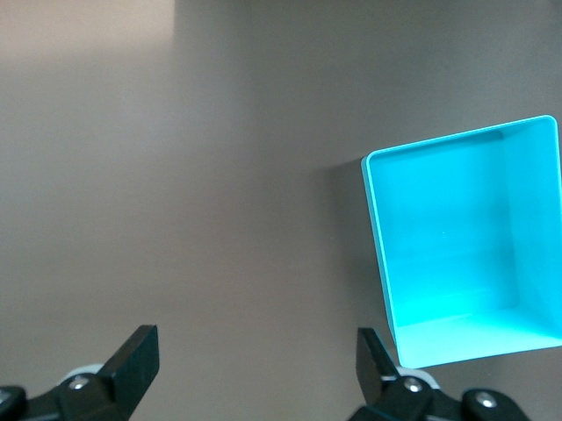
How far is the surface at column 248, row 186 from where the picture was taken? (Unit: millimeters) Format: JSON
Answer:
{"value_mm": 554}
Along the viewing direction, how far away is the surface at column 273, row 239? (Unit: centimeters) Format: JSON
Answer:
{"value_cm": 56.4}
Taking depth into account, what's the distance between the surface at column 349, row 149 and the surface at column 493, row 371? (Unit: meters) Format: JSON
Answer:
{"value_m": 0.460}
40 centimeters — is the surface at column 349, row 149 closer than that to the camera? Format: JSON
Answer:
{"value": false}
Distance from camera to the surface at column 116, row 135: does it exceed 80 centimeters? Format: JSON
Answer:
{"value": false}
